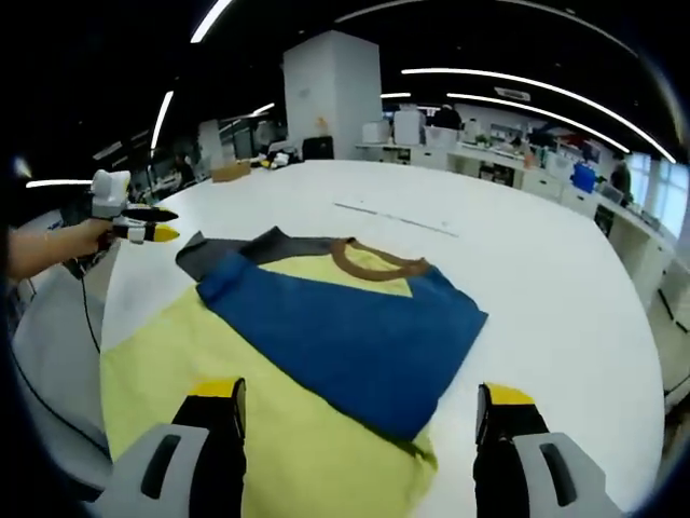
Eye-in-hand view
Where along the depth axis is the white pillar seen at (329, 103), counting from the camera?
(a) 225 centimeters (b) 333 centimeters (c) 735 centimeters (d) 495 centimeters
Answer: a
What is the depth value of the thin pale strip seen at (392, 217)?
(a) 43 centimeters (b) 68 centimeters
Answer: a
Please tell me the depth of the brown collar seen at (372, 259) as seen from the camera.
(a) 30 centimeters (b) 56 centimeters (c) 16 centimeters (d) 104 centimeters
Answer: a
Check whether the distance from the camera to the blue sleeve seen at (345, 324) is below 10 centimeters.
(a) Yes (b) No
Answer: b
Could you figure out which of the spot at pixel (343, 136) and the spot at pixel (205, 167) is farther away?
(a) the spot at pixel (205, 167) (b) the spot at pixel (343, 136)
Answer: a
